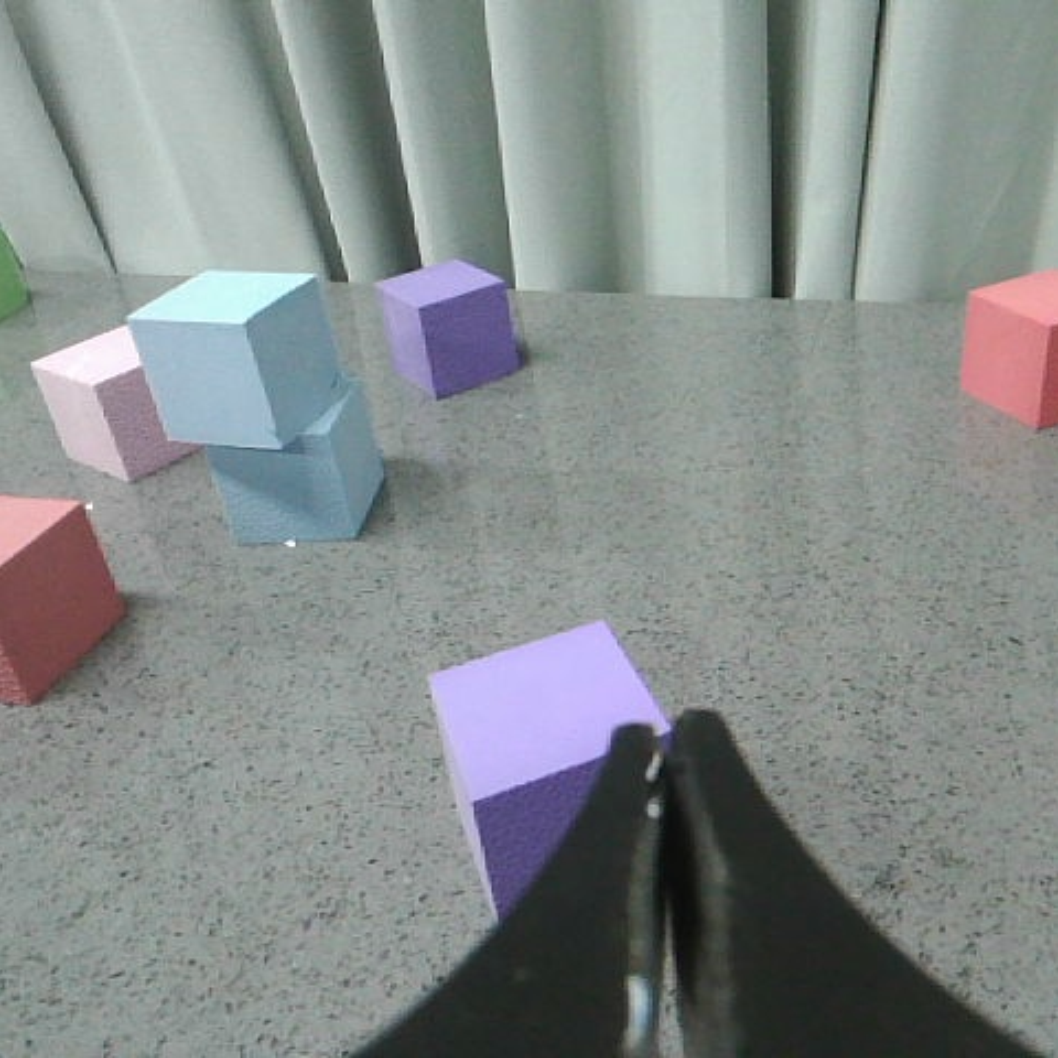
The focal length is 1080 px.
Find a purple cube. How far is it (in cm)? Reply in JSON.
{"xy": [448, 314], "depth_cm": 64.3}
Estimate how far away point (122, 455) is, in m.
0.588
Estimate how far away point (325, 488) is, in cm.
51.7
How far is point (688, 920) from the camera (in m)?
0.091
